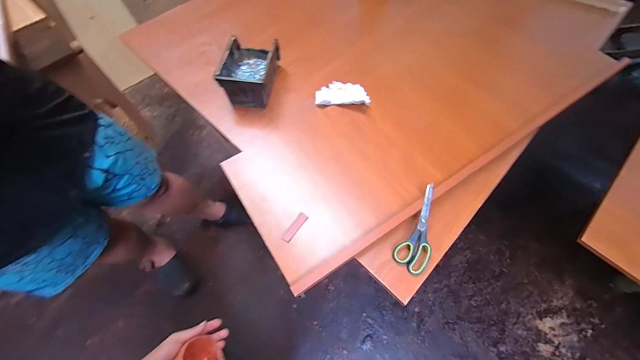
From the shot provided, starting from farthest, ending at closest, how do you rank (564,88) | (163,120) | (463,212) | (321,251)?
(163,120), (564,88), (463,212), (321,251)

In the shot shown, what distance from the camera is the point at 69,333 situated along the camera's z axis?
1.156 metres

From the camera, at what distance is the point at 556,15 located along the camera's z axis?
106.4 centimetres

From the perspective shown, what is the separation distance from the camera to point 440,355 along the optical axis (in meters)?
1.077

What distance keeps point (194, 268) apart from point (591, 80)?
1614 mm

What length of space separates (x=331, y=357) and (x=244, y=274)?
0.494m

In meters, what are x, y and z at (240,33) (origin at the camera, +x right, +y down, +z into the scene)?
(-0.267, -0.495, 0.916)

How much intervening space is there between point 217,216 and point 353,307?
74.3 cm

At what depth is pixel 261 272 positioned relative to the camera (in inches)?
47.92

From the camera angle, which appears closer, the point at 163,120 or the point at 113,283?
the point at 113,283

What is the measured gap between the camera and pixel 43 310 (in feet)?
3.967

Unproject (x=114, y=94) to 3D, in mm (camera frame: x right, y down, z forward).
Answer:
(-1079, -452, 1426)

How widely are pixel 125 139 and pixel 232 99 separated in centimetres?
29.6

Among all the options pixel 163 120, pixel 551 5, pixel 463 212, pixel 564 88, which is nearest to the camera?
pixel 463 212

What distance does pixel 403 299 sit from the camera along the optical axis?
55.9 centimetres

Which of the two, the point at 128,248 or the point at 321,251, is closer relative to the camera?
the point at 321,251

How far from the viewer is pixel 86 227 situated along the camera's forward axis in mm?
686

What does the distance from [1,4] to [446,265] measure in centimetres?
201.3

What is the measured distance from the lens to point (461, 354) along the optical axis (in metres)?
1.073

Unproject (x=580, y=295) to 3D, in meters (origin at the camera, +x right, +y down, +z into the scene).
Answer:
(1.146, 0.509, 1.194)

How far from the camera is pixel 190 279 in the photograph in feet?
3.961

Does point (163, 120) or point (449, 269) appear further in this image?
point (163, 120)

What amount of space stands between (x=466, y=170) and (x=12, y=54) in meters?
1.512
